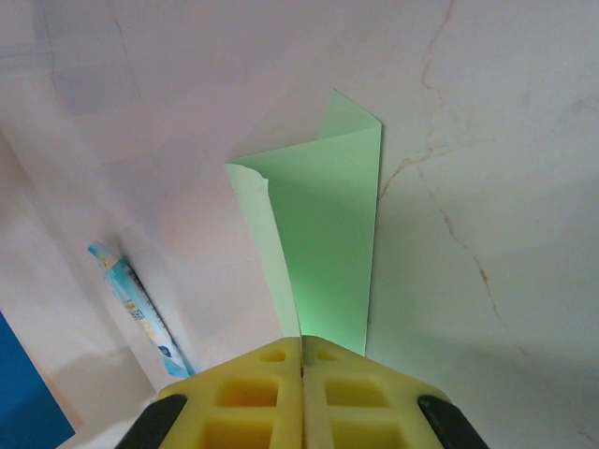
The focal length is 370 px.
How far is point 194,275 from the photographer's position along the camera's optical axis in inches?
9.71

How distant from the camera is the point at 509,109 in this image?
0.074 metres

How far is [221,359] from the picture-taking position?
0.286 m

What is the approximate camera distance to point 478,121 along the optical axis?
0.079 m

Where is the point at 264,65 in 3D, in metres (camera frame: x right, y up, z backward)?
(-0.011, 0.051, -0.117)

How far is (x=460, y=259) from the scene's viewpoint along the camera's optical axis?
0.097 m

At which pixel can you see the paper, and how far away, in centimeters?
(328, 234), 12.1 centimeters

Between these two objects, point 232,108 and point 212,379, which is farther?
point 232,108

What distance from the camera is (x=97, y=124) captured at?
0.254 meters

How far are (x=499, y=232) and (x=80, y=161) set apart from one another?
353 mm

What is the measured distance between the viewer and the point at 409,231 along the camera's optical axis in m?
0.105

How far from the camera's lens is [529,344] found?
9.4 cm

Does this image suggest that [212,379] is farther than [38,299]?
No

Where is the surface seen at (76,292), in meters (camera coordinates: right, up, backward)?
(-0.394, -0.121, -0.649)

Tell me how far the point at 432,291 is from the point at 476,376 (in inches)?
1.18

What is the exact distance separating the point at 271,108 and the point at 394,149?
0.047m

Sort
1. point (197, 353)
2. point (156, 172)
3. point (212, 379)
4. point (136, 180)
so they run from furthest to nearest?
point (197, 353) > point (136, 180) > point (156, 172) > point (212, 379)

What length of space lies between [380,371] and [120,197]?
27.5cm
